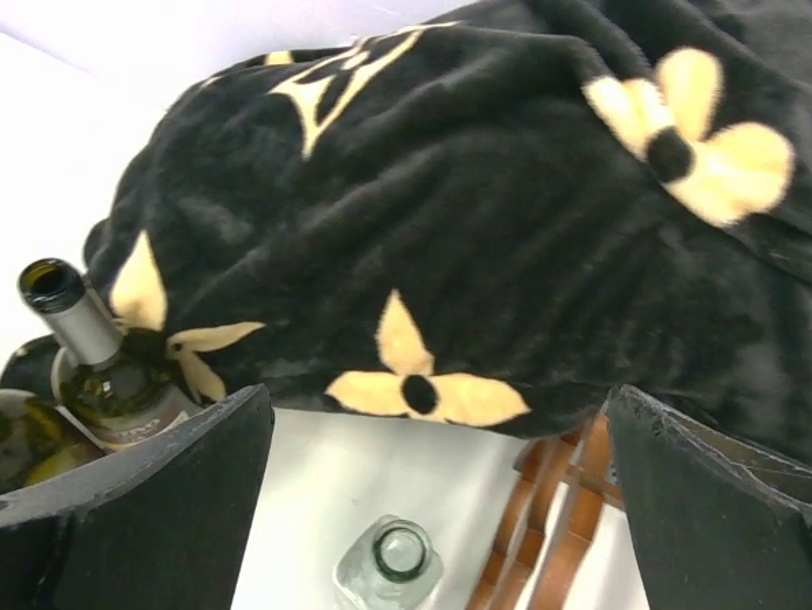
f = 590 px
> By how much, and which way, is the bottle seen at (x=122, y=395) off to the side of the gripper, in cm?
Estimate: 20.0 centimetres left.
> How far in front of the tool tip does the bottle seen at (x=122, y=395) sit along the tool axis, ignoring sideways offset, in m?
Around 0.119 metres forward.
